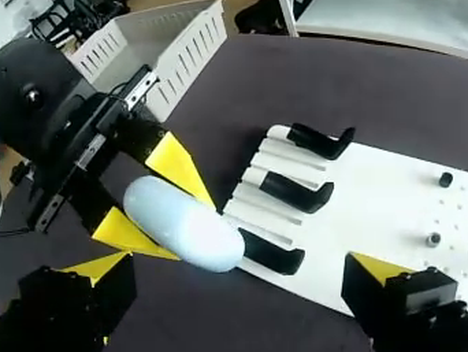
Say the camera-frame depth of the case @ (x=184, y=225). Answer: 103 mm
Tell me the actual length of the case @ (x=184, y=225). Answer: 56 mm
